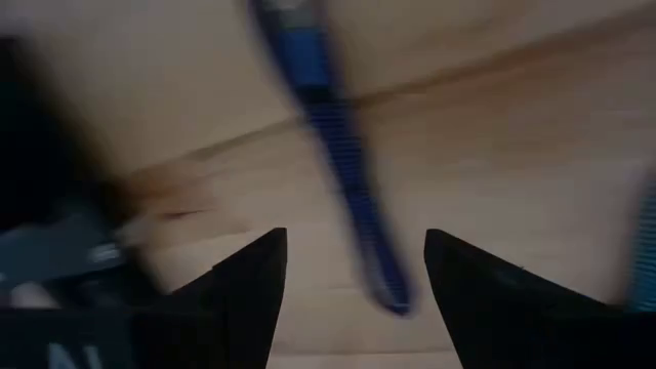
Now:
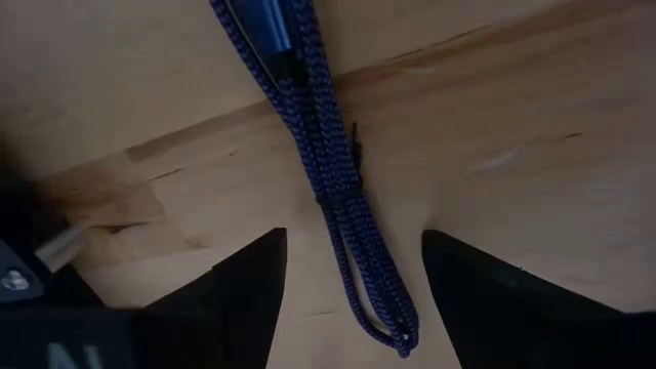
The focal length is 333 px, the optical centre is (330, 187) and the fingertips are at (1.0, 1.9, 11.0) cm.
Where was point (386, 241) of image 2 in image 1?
[392, 229]
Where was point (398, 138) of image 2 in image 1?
[398, 145]
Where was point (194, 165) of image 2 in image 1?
[240, 166]
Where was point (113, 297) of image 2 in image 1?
[172, 273]
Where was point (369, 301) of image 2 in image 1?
[377, 278]
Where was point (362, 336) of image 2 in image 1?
[371, 309]
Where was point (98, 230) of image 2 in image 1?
[163, 216]
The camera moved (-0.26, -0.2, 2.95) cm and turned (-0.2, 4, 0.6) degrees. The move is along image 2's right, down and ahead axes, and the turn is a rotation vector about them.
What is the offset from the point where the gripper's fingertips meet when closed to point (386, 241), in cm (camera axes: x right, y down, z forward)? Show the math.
Same point in image 1: (392, 229)
Lens distortion: small
With the camera's turn undone = (392, 229) rotated by (0.2, -4, -0.6) degrees = (369, 227)
Disparity in x = 369 - 386 = -17 px
Pixels from centre = 369 - 330 = 39 px
Depth = (focal length × move right - pixels from centre × move ahead) / disparity = (333 × (-0.26) - 39 × 2.95) / (-17) = (-86.58 - 115.05) / (-17) = -201.63 / (-17) = 11.9 cm
Right of the camera = (x - centre x) × depth / focal length = (386 - 330) × 11.9 / 333 = 2.0 cm
Down from the camera = (y - centre y) × depth / focal length = (241 - 187) × 11.9 / 333 = 1.9 cm
Offset = (right, down, depth) - fingertips = (2.0, 1.9, 11.9) - (1.0, 1.9, 11.0) = (1.0, 0.0, 0.9) cm
Is that point where the fingertips would close? maybe
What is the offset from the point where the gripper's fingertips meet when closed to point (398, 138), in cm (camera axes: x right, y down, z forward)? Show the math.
Same point in image 1: (398, 145)
Lens distortion: small
With the camera's turn undone = (398, 145) rotated by (0.2, -4, -0.6) degrees = (374, 144)
Disparity in x = 374 - 398 = -24 px
Pixels from centre = 374 - 330 = 44 px
Depth = (focal length × move right - pixels from centre × move ahead) / disparity = (333 × (-0.26) - 44 × 2.95) / (-24) = (-86.58 - 129.8) / (-24) = -216.38 / (-24) = 9.0 cm
Right of the camera = (x - centre x) × depth / focal length = (398 - 330) × 9.0 / 333 = 1.8 cm
Down from the camera = (y - centre y) × depth / focal length = (138 - 187) × 9.0 / 333 = -1.3 cm
Offset = (right, down, depth) - fingertips = (1.8, -1.3, 9.0) - (1.0, 1.9, 11.0) = (0.8, -3.2, -2.0) cm
Is that point where the fingertips would close? no
